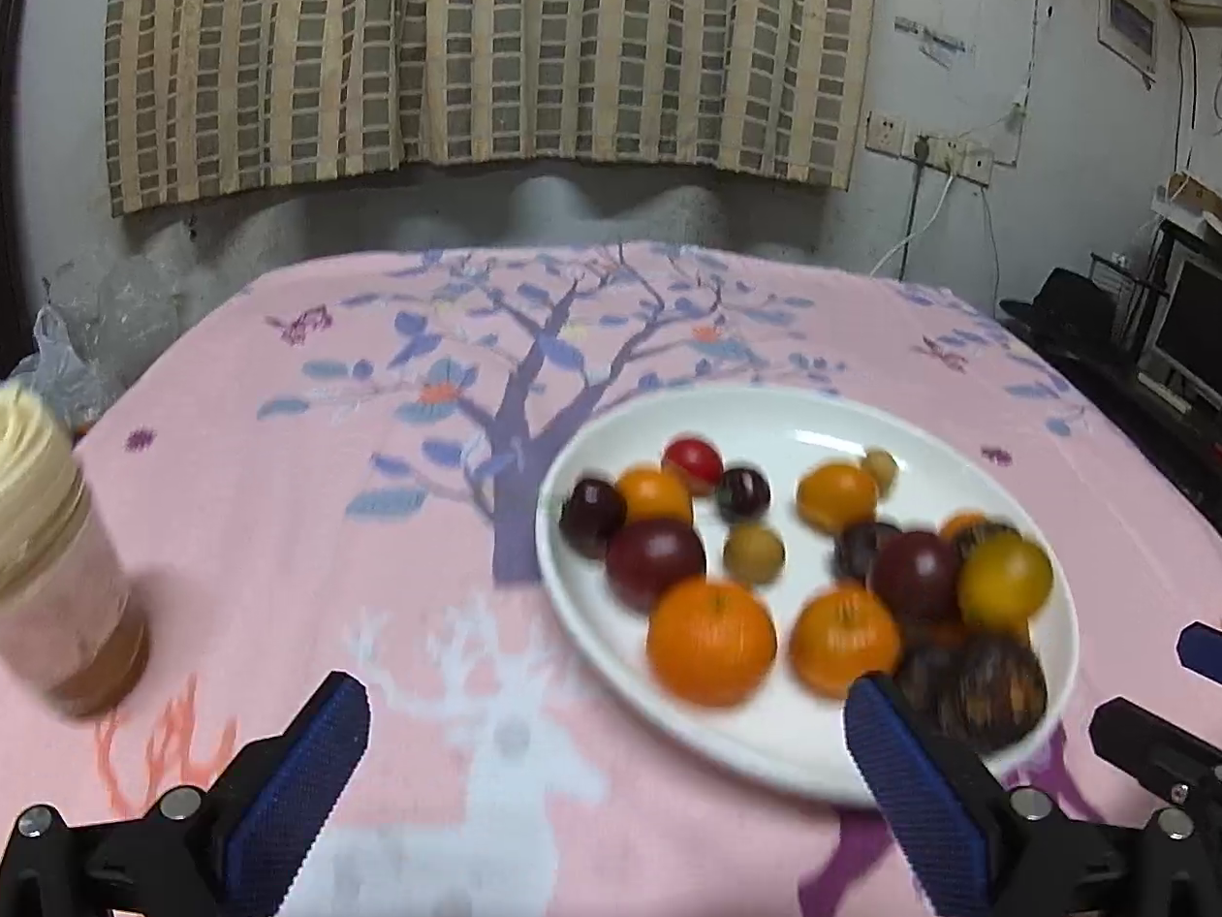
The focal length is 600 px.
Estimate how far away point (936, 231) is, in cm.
104.7
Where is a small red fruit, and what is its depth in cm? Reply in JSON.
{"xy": [692, 459], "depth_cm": 29.0}
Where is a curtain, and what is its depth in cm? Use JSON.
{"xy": [498, 23], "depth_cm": 68.1}
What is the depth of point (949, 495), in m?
0.303
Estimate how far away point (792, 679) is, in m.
0.217
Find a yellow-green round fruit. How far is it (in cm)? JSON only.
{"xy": [1004, 578], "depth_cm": 17.5}
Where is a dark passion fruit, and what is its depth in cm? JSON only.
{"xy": [992, 687], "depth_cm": 15.9}
